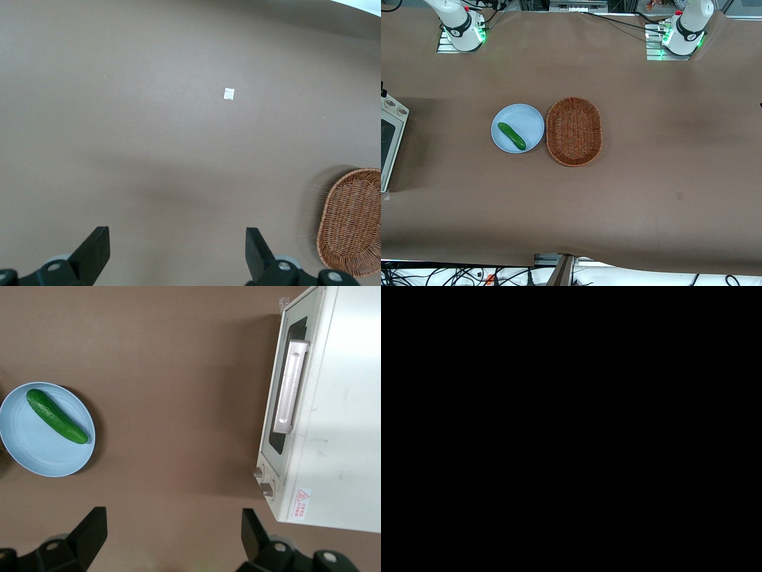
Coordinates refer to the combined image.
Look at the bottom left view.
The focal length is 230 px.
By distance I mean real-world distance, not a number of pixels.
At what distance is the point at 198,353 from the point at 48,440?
417 mm

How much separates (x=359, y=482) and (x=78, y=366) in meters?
0.579

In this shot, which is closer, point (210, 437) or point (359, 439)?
point (359, 439)

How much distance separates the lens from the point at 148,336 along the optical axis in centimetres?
49.4

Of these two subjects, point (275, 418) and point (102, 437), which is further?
point (102, 437)

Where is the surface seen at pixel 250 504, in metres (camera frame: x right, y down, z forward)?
(0.145, 0.194, 0.587)

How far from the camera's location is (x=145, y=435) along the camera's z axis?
550mm

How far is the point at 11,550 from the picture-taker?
9.7 centimetres

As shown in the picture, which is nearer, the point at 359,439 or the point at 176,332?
the point at 359,439

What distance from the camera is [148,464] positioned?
0.568 m

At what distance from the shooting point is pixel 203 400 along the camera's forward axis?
52.5 cm

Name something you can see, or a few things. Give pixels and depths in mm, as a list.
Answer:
- plate (36,453): 563 mm
- handle (289,387): 326 mm
- oven (352,404): 310 mm

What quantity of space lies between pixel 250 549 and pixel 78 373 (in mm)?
529

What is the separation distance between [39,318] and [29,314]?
0.022 m

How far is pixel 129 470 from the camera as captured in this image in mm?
574

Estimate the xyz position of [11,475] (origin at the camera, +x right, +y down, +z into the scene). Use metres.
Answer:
(-0.472, 0.120, 0.588)

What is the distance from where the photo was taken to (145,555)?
63.7cm

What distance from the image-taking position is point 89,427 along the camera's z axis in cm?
53.9
